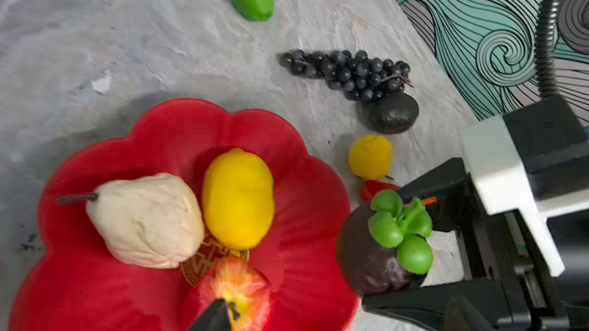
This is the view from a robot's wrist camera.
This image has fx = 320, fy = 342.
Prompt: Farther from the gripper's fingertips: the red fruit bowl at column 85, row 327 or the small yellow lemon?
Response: small yellow lemon

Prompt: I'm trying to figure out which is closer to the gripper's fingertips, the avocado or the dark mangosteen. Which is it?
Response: dark mangosteen

